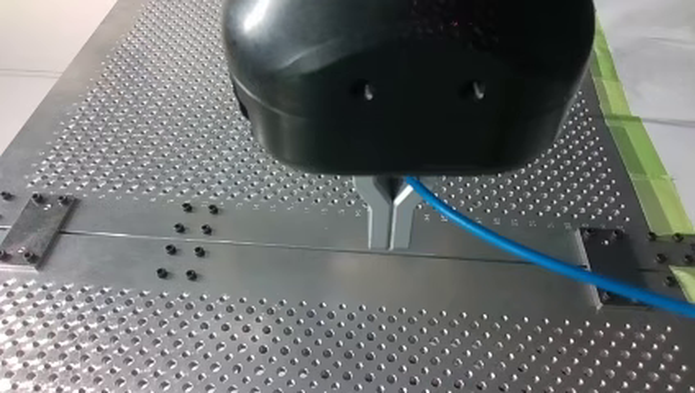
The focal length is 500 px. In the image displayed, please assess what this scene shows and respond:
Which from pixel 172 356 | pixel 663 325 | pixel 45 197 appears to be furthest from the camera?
pixel 45 197

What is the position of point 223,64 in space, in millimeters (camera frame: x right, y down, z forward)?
(-198, -226, 764)

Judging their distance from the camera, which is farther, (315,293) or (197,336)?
(315,293)

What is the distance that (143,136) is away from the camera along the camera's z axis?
2.143ft

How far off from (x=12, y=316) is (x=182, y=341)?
171mm

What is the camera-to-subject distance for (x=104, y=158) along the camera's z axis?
0.625 meters

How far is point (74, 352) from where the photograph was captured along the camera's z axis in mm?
459

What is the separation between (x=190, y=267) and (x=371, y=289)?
190mm

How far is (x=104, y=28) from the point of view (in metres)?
0.820

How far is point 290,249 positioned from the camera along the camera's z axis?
1.770 feet

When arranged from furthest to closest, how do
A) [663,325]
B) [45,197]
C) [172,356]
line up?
[45,197], [663,325], [172,356]

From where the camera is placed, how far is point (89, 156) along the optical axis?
0.628 metres

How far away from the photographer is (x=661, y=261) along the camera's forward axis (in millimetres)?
539

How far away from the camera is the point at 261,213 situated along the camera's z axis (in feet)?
1.878

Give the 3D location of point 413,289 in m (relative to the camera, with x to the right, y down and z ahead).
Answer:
(0.062, 0.079, 0.511)

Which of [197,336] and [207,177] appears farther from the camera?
[207,177]

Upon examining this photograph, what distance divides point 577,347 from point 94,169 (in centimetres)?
57.6

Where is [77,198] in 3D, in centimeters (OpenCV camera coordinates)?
(-32.0, -1.5, 58.1)

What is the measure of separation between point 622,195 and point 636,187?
28 millimetres

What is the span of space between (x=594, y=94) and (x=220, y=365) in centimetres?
63.4

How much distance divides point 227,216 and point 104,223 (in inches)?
5.28

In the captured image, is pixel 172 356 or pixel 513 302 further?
pixel 513 302

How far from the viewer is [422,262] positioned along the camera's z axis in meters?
0.533
